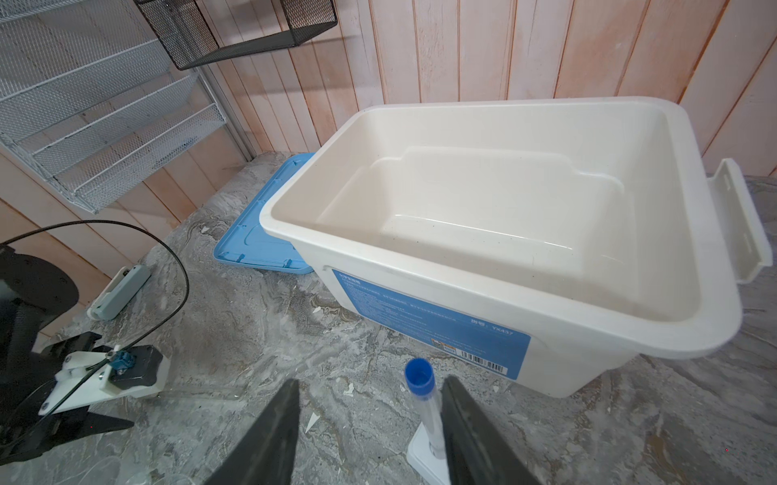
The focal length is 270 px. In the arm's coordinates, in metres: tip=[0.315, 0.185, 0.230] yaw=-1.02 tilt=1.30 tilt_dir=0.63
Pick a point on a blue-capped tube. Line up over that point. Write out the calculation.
Blue-capped tube: pixel (421, 378)
Spot straight below the gripper: (429, 484)
Error right in the picture: about 0.016 m (measured parallel to the ground, though from here the point appears left of the landing spot)
Error up in the picture: about 0.023 m
Picture right, in the arm's axes = (cos(yaw), sin(yaw)) = (cos(-1.02), sin(-1.02)) = (0.523, -0.852)
Picture up, in the arm's axes = (-sin(yaw), cos(yaw)) = (0.852, 0.523)
Move = error right * picture right + error up * picture up = 0.016 * (0.523, -0.852) + 0.023 * (0.852, 0.523) = (0.028, -0.002) m
Goal = tip + move = (0.315, 0.185) + (0.028, -0.002) = (0.343, 0.183) m
Length of the move = sqrt(0.028^2 + (-0.002)^2) = 0.028 m
Already lined up (within 0.02 m)? 0.028 >= 0.02, so no
